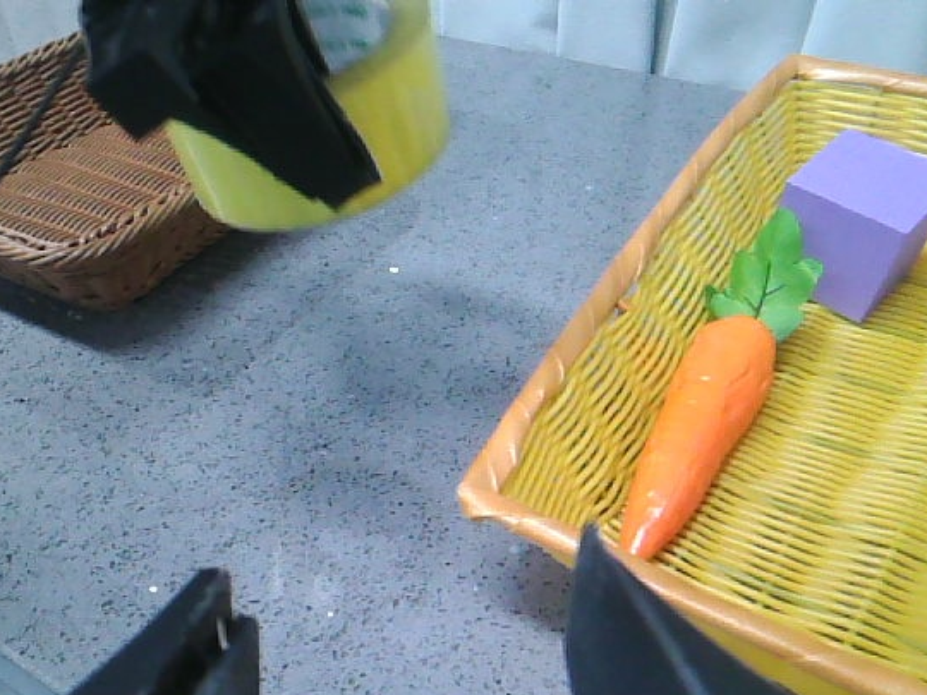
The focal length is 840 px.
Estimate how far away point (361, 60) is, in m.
0.291
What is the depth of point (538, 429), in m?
0.313
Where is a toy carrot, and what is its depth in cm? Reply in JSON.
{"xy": [702, 414], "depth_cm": 34.7}
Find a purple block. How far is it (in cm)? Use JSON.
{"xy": [860, 201], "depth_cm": 39.8}
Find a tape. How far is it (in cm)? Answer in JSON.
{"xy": [378, 127], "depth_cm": 29.6}
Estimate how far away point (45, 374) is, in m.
0.444
